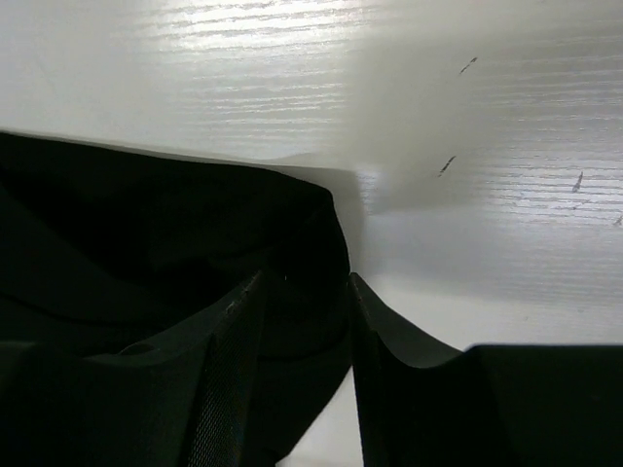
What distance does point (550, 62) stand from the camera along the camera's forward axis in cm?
12.0

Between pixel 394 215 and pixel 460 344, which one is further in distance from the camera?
pixel 460 344

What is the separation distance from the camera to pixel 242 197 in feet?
0.56

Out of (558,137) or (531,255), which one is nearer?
(558,137)

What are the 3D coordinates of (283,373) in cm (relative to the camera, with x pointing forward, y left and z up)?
(23.4, 2.2, -8.8)

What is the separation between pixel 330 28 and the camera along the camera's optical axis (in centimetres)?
13.0

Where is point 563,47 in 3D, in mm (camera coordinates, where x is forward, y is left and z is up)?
(117, -75, 57)

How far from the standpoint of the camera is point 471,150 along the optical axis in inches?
5.56

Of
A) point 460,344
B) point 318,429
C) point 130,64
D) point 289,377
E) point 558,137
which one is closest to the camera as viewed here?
point 558,137

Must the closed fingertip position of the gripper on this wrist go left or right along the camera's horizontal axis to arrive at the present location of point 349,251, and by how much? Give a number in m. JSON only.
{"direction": "right", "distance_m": 0.020}

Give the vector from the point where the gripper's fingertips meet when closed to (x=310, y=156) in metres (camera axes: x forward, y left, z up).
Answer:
(0.010, -0.002, 0.050)

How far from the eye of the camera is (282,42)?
0.14 m

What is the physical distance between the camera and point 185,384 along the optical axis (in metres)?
0.07

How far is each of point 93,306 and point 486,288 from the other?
0.741ft

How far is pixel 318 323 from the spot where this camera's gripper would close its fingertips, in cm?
6.6

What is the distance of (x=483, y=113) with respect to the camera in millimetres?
133

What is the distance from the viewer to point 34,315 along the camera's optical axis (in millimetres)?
257

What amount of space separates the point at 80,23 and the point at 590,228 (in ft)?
0.71

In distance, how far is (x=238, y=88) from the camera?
0.493 ft

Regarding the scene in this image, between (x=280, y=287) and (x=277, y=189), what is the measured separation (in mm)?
56

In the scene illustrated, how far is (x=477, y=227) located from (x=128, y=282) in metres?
0.19

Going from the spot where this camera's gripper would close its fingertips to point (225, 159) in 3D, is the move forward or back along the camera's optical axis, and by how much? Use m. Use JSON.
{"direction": "forward", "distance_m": 0.021}

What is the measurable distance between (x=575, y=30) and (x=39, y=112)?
222 mm

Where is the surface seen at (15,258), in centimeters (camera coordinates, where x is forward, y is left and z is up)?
(22.7, 18.4, -1.7)

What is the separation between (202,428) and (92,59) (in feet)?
0.52

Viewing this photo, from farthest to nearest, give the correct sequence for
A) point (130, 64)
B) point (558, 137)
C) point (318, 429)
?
1. point (318, 429)
2. point (130, 64)
3. point (558, 137)

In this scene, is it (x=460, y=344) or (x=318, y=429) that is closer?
(x=460, y=344)
